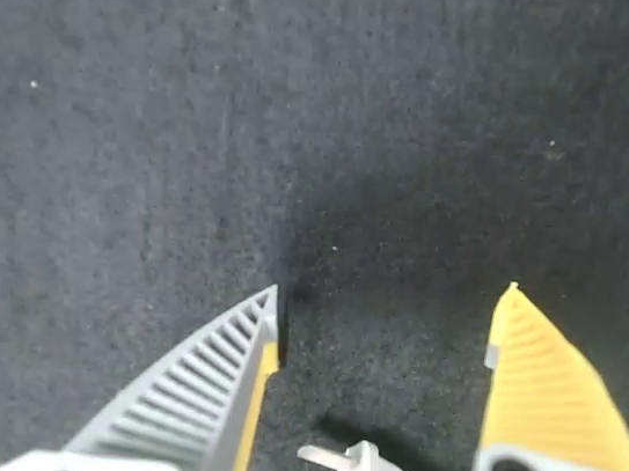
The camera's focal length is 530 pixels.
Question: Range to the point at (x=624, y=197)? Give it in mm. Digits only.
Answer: 119

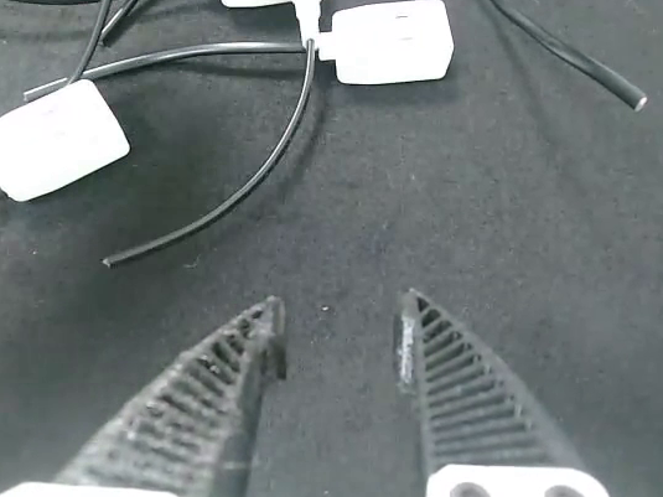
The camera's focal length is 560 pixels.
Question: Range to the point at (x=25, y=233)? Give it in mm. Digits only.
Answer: 217

